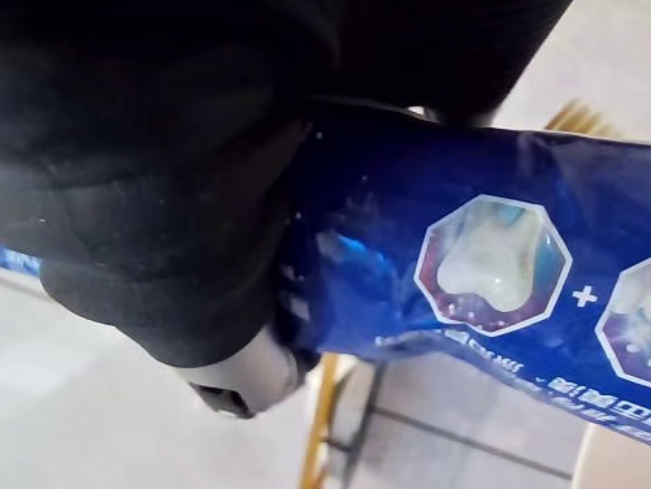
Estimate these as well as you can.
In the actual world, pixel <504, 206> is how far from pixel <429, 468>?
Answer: ~50.0 cm
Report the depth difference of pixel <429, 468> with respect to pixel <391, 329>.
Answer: ~38.6 cm
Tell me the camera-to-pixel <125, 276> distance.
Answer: ~6.5 cm
